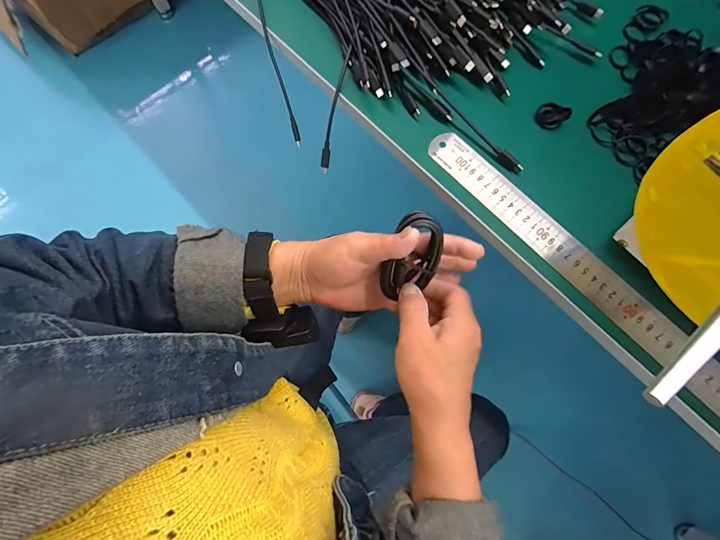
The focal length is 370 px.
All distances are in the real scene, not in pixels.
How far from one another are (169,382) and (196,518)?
61 mm

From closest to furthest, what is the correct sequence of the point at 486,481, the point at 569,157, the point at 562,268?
the point at 562,268
the point at 569,157
the point at 486,481

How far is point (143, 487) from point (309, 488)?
3.94 inches

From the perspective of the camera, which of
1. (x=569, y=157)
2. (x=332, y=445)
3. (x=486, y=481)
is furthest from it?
(x=486, y=481)

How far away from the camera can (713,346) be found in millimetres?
158

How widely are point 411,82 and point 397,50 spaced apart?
35 millimetres

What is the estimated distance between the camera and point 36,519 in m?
0.117

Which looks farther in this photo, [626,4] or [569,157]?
[626,4]

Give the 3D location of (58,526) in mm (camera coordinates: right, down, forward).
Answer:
(-108, 92, 134)

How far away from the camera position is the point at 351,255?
276 mm

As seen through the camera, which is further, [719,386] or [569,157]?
[569,157]

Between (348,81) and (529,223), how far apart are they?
0.241m

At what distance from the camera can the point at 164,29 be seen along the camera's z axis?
1507mm

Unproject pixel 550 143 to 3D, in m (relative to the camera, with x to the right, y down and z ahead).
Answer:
(0.199, -0.132, 0.389)

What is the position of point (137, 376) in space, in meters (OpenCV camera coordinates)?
(-0.092, 0.044, 0.154)

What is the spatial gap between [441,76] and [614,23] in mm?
216

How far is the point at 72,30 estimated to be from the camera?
135.0 cm

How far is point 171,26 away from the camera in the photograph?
1508mm

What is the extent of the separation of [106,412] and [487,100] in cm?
41.7

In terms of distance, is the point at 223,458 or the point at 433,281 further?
the point at 433,281

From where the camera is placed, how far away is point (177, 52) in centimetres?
157.1

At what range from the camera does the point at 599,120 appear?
0.384m

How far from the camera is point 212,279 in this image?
28.7 cm
